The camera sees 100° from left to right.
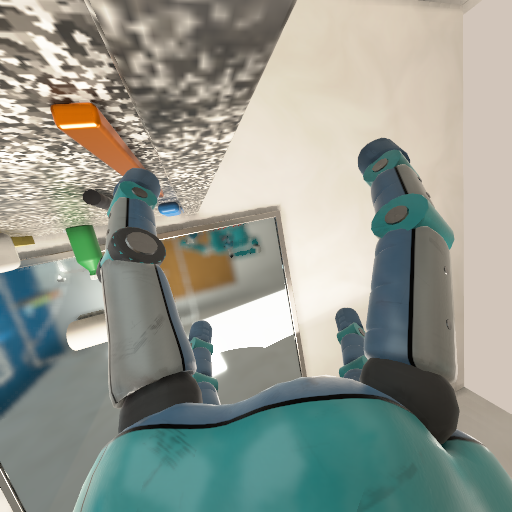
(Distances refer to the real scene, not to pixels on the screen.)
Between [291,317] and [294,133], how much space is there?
919mm

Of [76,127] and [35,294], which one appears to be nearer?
[76,127]

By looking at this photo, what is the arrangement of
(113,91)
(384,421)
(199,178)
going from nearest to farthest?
(384,421) → (113,91) → (199,178)

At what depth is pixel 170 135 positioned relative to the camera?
0.377 feet

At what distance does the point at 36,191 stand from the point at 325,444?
0.341 metres

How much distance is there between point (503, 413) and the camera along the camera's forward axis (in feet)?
4.782

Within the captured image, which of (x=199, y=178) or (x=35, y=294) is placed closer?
(x=199, y=178)

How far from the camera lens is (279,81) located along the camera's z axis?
0.976 meters

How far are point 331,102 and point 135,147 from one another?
1213 mm

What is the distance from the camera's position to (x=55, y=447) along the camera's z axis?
2.884 feet

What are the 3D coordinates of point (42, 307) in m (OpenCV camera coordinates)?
(-0.803, 0.194, 0.805)

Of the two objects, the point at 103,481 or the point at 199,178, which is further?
the point at 199,178

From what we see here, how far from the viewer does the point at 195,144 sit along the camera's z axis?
134 millimetres

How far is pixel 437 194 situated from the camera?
1.346m

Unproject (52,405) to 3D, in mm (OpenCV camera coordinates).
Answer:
(-814, 598, 856)

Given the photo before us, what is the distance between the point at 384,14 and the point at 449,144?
0.799 meters

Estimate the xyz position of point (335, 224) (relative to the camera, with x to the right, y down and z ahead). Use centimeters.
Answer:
(43.1, -17.1, 115.9)

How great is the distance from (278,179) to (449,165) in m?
1.165

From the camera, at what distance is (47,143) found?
13.9 cm

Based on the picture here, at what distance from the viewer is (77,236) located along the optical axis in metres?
0.670

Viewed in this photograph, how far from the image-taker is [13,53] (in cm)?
7.4

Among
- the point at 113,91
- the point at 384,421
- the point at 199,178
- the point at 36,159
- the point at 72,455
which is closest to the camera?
the point at 384,421
